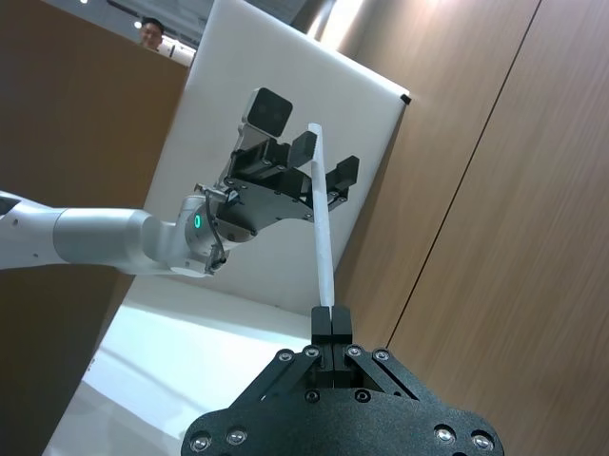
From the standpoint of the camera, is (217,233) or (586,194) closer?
(217,233)

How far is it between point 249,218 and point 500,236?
1.332 ft

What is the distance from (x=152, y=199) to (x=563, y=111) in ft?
2.581

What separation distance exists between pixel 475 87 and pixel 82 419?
2.738ft

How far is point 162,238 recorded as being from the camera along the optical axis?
427 mm

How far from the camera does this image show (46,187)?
77.0 centimetres

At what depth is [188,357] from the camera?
2.116ft

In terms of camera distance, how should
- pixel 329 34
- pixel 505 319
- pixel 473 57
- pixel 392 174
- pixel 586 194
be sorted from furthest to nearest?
pixel 329 34 > pixel 392 174 > pixel 473 57 > pixel 505 319 > pixel 586 194

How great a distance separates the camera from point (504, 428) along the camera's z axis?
0.470 meters

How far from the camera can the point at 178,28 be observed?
4.726 m

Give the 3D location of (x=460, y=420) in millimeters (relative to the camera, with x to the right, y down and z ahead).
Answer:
(42, 52, 100)

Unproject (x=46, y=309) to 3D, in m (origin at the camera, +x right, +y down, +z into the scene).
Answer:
(-0.579, 0.181, 0.825)

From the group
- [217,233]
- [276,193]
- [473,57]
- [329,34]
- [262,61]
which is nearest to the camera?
[276,193]

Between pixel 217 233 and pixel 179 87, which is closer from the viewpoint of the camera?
pixel 217 233

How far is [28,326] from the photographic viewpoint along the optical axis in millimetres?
823

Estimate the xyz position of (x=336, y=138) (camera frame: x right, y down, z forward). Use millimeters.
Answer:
(75, -223, 926)

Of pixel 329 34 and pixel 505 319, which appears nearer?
pixel 505 319

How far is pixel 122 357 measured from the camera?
59.2 cm

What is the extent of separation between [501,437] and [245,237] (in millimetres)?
415

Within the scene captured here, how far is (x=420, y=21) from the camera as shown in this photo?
1.039m

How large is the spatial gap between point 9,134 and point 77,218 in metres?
0.502

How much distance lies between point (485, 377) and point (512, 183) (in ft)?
0.938

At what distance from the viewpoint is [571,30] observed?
55.4 centimetres
